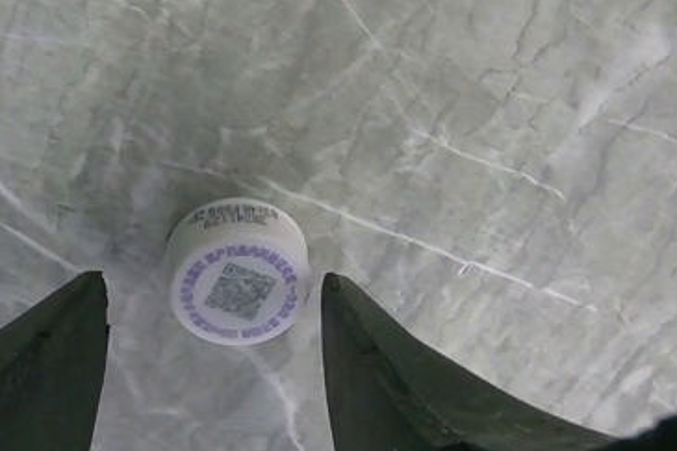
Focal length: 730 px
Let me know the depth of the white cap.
Around 14.4 centimetres.
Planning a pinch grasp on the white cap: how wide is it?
Around 2.7 centimetres, I'd say.
